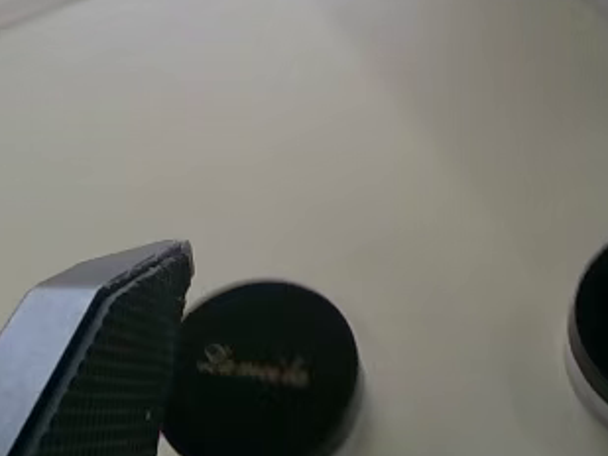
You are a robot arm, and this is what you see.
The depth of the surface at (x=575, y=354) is 19.1 cm.
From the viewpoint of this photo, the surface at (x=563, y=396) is 19.9 cm away.
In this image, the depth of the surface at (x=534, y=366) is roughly 20.5 cm.
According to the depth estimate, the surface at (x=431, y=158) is 25.3 cm from the camera.
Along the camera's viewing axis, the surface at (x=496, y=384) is 20.4 cm out.
